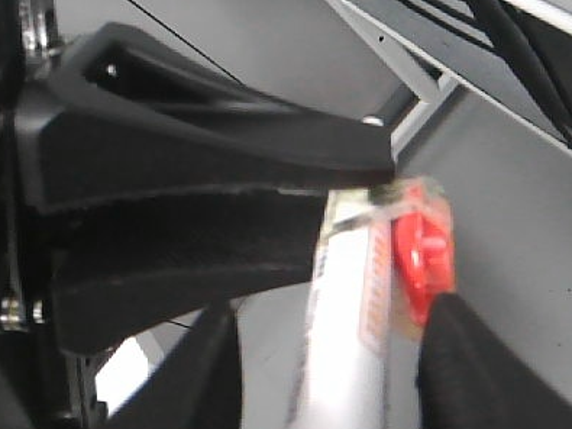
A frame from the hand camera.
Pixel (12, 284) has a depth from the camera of sixteen centimetres.
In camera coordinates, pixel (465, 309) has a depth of eleven centimetres.
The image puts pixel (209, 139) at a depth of fourteen centimetres.
